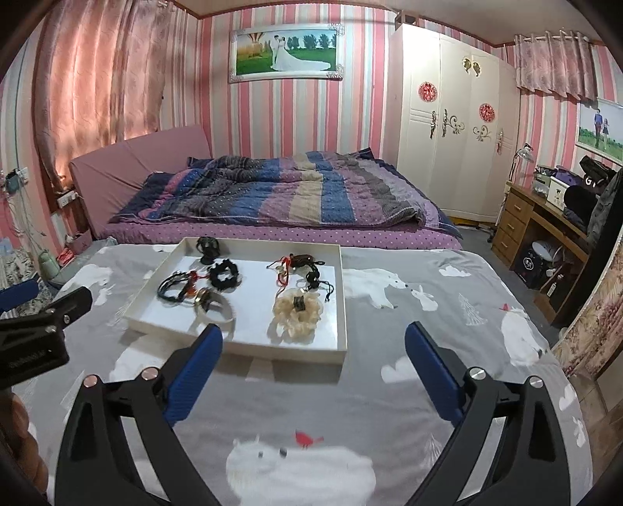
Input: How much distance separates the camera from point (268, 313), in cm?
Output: 35.1 centimeters
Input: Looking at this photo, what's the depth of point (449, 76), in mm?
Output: 1607 millimeters
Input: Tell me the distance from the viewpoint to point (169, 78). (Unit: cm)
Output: 166.4 centimeters
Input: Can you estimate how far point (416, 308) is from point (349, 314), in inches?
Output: 4.5 inches
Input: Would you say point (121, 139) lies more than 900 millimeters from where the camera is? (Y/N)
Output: Y
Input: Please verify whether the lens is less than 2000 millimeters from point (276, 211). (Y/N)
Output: Y
